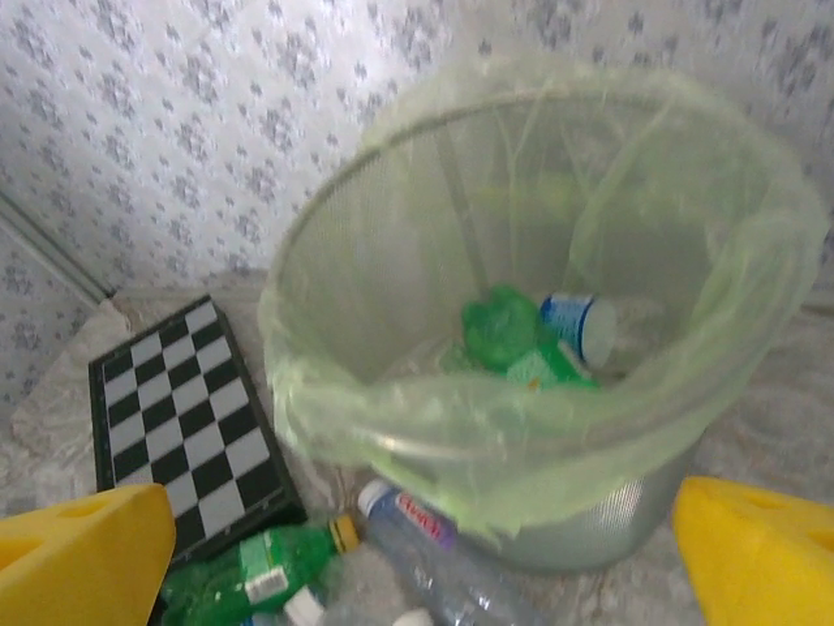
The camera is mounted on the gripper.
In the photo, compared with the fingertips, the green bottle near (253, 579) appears lower.
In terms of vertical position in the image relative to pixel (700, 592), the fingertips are further up.
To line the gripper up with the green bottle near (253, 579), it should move 13.3 centimetres to the left and 29.5 centimetres down.
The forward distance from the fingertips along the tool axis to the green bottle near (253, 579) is 20.7 centimetres.
